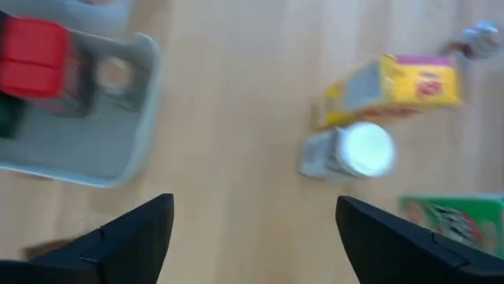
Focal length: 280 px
required lateral move for the red box at column 31, row 57 ... Left.
fingertip plane to the red box at column 31, row 57 ... 147 millimeters.
Vertical direction from the tool axis to the red box at column 31, row 57 in wrist view ... Up.
